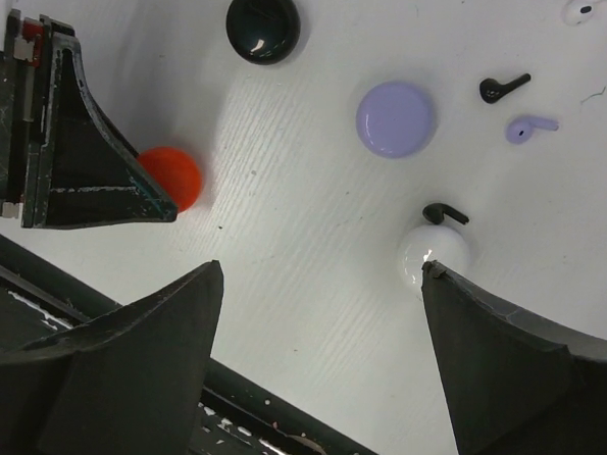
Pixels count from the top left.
Should the hand be moved left or right to match up with the black earbud at pixel column 434, row 212?
Right

Distance the end effector must still advance to draw level with the lavender earbud at pixel column 520, row 131 in inches?
4.9 inches

Estimate the distance between the camera and the black earbud at pixel column 434, row 212. Use inches.
10.7 inches

distance camera the white earbud at pixel column 578, row 9
Use inches.
9.5 inches

Which way to the lavender earbud at pixel column 520, row 131 from the tool tip, left or right?
Right

Say whether the white earbud at pixel column 578, row 9 is left of the gripper.
No

